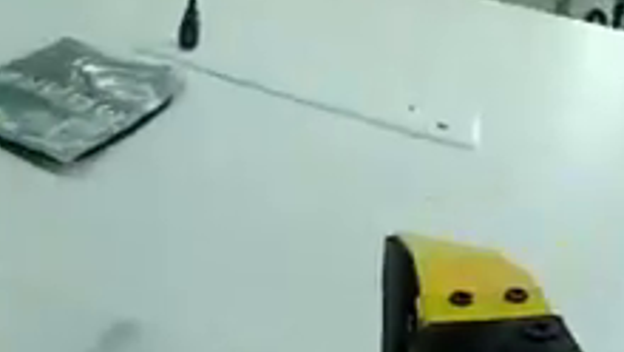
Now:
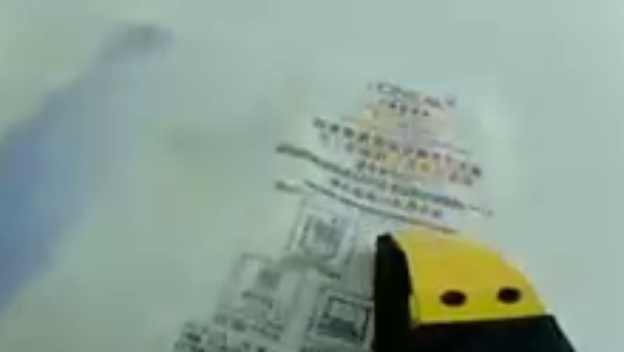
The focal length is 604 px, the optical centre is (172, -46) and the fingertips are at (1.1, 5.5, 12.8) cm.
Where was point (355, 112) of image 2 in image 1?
out of view
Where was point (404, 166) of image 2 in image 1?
out of view
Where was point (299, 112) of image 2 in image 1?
out of view
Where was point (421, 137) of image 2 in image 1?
out of view
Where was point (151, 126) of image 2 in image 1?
out of view
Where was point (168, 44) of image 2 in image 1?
[145, 336]
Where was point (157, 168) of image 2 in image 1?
out of view
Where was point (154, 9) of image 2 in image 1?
[128, 303]
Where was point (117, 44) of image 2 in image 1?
[101, 338]
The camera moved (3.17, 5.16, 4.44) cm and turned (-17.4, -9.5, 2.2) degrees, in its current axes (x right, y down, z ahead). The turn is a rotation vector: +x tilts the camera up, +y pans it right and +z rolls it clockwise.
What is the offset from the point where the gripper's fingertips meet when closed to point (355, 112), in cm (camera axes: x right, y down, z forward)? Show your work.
Same point in image 1: out of view, so can't triangulate
Depth: about 16.0 cm
Right of the camera: about 5.2 cm
Down from the camera: about 4.4 cm
From the fingertips = (right, down, depth) - fingertips = (5.2, 4.4, 16.0) - (1.1, 5.5, 12.8) = (4.1, -1.1, 3.2) cm
Between the fingers? no
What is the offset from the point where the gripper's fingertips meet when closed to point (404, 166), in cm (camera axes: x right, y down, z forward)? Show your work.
Same point in image 1: out of view, so can't triangulate
Depth: about 14.1 cm
Right of the camera: about 6.0 cm
Down from the camera: about 5.5 cm
From the fingertips = (right, down, depth) - fingertips = (6.0, 5.5, 14.1) - (1.1, 5.5, 12.8) = (4.9, 0.0, 1.3) cm
Between the fingers? maybe
